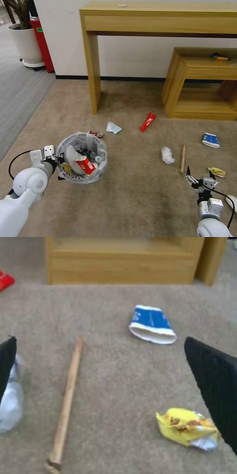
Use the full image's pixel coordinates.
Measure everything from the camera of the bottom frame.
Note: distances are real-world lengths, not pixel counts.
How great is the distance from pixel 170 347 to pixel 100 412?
10.19 inches

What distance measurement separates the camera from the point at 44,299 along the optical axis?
0.62m

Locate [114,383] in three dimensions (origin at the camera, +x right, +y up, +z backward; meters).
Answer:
(-0.011, -0.044, -0.437)

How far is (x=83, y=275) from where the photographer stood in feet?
2.34

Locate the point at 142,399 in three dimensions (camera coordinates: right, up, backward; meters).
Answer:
(0.044, -0.065, -0.425)

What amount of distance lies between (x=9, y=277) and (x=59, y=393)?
0.43 m

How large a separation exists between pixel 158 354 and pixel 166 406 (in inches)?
5.19

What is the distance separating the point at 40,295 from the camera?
629 mm

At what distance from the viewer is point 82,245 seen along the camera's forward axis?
0.73 metres

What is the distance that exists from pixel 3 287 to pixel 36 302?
12.4cm

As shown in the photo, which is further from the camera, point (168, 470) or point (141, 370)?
point (141, 370)

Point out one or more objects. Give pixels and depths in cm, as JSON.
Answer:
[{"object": "stick", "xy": [66, 405], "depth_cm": 35.5}]

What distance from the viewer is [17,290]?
2.050 ft

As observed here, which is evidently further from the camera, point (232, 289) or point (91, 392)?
point (232, 289)

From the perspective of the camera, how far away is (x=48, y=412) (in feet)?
1.17

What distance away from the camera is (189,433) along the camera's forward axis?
0.37 m

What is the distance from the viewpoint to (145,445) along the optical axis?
35.9 centimetres

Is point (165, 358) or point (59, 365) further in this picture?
point (165, 358)
